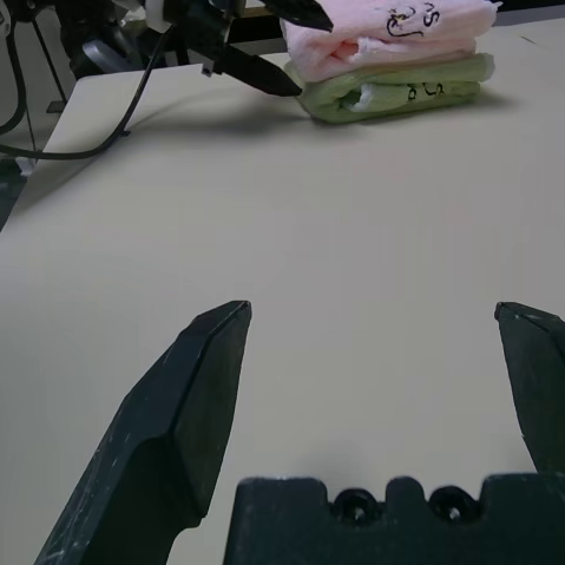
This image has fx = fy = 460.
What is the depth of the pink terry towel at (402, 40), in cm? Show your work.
True size ≈ 17.0 cm
Edges: (286, 40), (474, 40)
Size in pixels = 474 − 286 = 188 px
Depth = focal length × true size / size in pixels = 460 × 17.0 / 188 = 41.6 cm
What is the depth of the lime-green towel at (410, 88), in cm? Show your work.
True size ≈ 17.6 cm
Edges: (302, 93), (479, 85)
Size in pixels = √((479 − 302)² + (93 − 85)²) = 177 px
Depth = focal length × true size / size in pixels = 460 × 17.6 / 177 = 45.7 cm
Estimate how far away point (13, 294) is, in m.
0.242
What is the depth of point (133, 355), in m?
0.207
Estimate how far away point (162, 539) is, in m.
0.080
